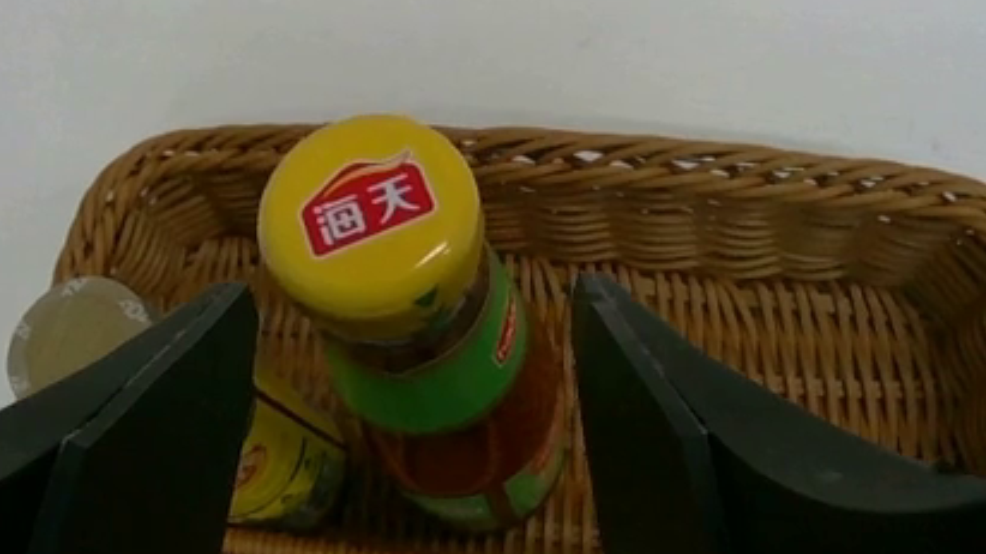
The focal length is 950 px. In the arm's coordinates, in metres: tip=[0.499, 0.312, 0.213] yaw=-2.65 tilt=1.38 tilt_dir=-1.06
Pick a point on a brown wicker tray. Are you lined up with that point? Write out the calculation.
Brown wicker tray: pixel (776, 205)
Spot straight below the gripper: (411, 298)
Offset right in the picture ≈ 0.089 m
Offset up in the picture ≈ 0.071 m
Picture right, in the arm's axes = (cos(yaw), sin(yaw)) = (cos(-2.65), sin(-2.65)) = (-0.882, -0.472)
Picture up, in the arm's axes = (-sin(yaw), cos(yaw)) = (0.472, -0.882)
Move = offset right * picture right + offset up * picture up = 0.089 * (-0.882, -0.472) + 0.071 * (0.472, -0.882) = (-0.045, -0.105) m
Goal = tip + move = (0.499, 0.312) + (-0.045, -0.105) = (0.454, 0.207) m
Length of the move = sqrt((-0.045)^2 + (-0.105)^2) = 0.114 m
Lined up (within 0.02 m)? 0.114 >= 0.02, so no
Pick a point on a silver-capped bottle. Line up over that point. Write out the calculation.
Silver-capped bottle: pixel (82, 334)
Spot straight below the gripper: (411, 298)
Offset right in the picture ≈ -0.065 m
Offset up in the picture ≈ 0.004 m
Picture right, in the arm's axes = (cos(yaw), sin(yaw)) = (cos(-2.65), sin(-2.65)) = (-0.882, -0.472)
Picture up, in the arm's axes = (-sin(yaw), cos(yaw)) = (0.472, -0.882)
Move = offset right * picture right + offset up * picture up = -0.065 * (-0.882, -0.472) + 0.004 * (0.472, -0.882) = (0.059, 0.027) m
Goal = tip + move = (0.499, 0.312) + (0.059, 0.027) = (0.558, 0.339) m
Length of the move = sqrt(0.059^2 + 0.027^2) = 0.065 m
Lined up to begin with (within 0.02 m)? 0.065 >= 0.02, so no
